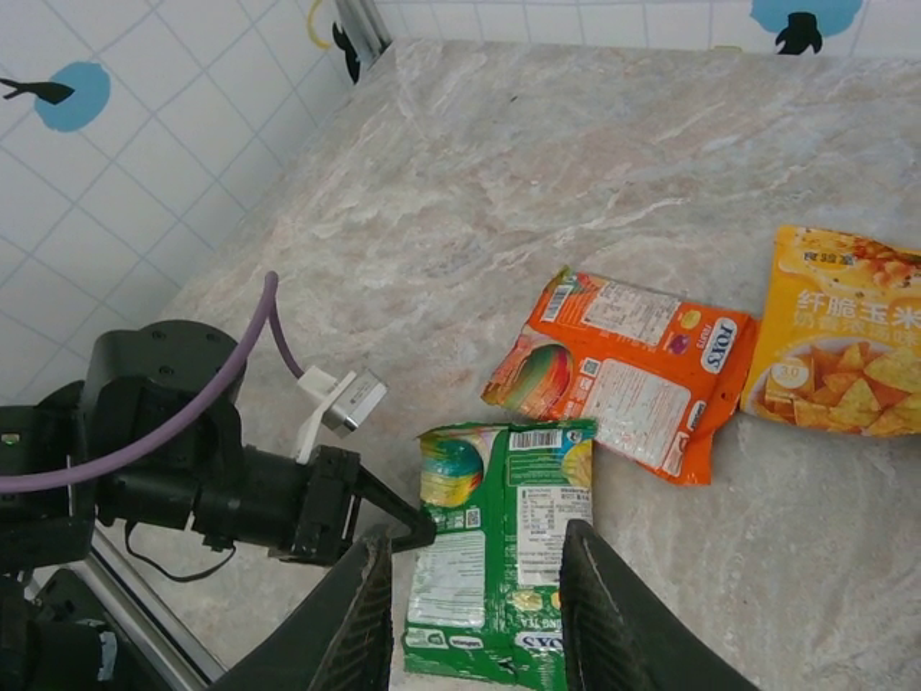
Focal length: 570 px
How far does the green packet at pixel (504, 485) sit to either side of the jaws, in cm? right: 2.1
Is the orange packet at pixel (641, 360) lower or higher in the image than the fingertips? higher
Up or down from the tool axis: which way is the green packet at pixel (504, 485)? down
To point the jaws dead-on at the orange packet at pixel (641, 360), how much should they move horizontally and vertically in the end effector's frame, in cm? right: 11.6, down: 10.8
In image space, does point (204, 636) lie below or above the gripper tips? below
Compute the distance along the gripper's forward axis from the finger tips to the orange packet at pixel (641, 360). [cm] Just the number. 28.0
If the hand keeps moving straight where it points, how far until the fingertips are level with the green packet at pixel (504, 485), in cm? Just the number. 22.8
